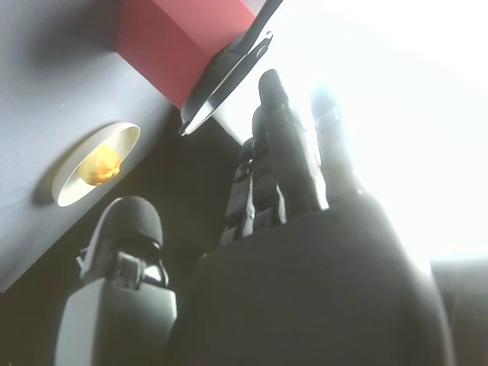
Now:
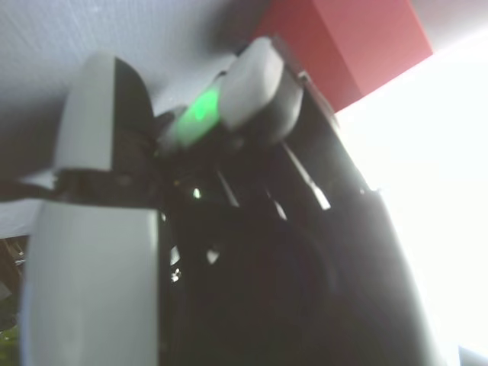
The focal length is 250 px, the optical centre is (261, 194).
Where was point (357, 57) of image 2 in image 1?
[195, 32]
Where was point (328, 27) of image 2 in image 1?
[166, 15]
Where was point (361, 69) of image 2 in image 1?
[201, 40]
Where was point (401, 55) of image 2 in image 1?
[229, 27]
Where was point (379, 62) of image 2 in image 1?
[213, 33]
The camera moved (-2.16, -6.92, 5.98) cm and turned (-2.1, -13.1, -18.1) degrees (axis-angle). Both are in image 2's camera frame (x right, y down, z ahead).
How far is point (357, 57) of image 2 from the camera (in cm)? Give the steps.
Match in image 1: (195, 32)
Lens distortion: small
Corrected for the turn = (195, 32) rotated by (2.1, 13.1, 18.1) degrees = (307, 17)
Disparity in x = 307 - 357 = -50 px
Pixels from centre = 307 - 261 = 46 px
Depth = (focal length * move right - pixels from centre * move ahead) / disparity = (250 * (-2.16) - 46 * 5.98) / (-50) = (-540 - 275.08) / (-50) = -815.08 / (-50) = 16.3 cm
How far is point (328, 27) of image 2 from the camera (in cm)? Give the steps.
Match in image 1: (166, 15)
Lens distortion: small
Corrected for the turn = (166, 15) rotated by (2.1, 13.1, 18.1) degrees = (285, -5)
Disparity in x = 285 - 328 = -43 px
Pixels from centre = 285 - 261 = 24 px
Depth = (focal length * move right - pixels from centre * move ahead) / disparity = (250 * (-2.16) - 24 * 5.98) / (-43) = (-540 - 143.52) / (-43) = -683.52 / (-43) = 15.9 cm
